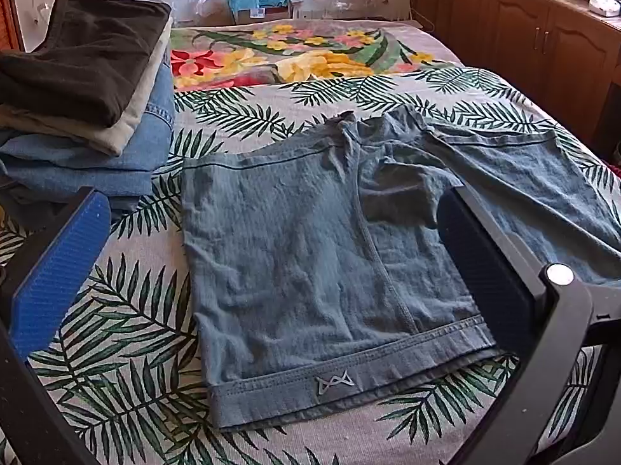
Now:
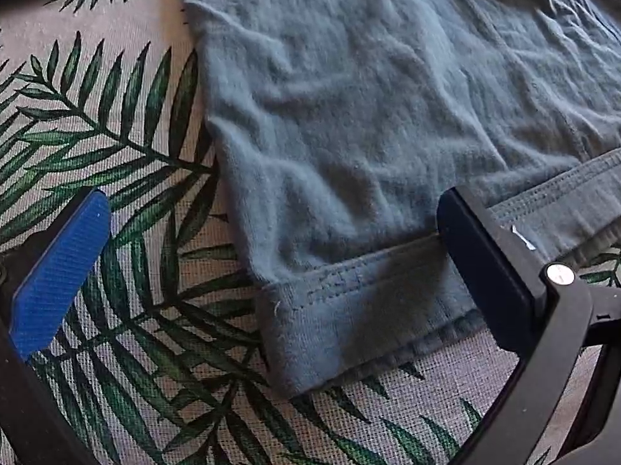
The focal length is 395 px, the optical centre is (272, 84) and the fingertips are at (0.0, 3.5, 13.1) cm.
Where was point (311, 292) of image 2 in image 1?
[228, 390]
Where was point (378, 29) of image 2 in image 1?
[291, 261]
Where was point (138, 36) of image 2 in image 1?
[158, 261]
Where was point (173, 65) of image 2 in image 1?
[178, 281]
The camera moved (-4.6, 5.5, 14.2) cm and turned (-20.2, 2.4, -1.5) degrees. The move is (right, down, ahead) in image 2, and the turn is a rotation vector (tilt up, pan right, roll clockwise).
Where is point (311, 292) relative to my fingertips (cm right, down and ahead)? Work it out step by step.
Match in image 1: (228, 390)
Lens distortion: too large to triangulate
Depth ~ 9.0 cm
Right of the camera ~ 1.0 cm
Down from the camera ~ 5.3 cm
Offset = (right, down, depth) - fingertips = (1.0, 5.3, 9.0) - (0.0, 3.5, 13.1) = (1.0, 1.8, -4.1) cm
Is that point where the fingertips would close? maybe
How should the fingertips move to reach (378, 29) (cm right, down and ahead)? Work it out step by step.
Match in image 1: (291, 261)
Lens distortion: noticeable, but triangulation still works here
Corrected for the turn = (291, 261) rotated by (20.2, -2.4, 1.5) degrees = (271, 111)
Shift in x = 271 - 378 = -107 px
Pixels from centre = 271 - 272 = -1 px
Depth = (focal length * move right - pixels from centre * move ahead) / shift = (395 * (-4.6) - (-1) * 14.2) / (-107) = (-1817 - (-14.2)) / (-107) = -1802.8 / (-107) = 16.8 cm
Right of the camera ~ 4.7 cm
Down from the camera ~ -2.4 cm
Offset = (right, down, depth) - fingertips = (4.7, -2.4, 16.8) - (0.0, 3.5, 13.1) = (4.7, -5.9, 3.7) cm
Is that point where the fingertips would close? no
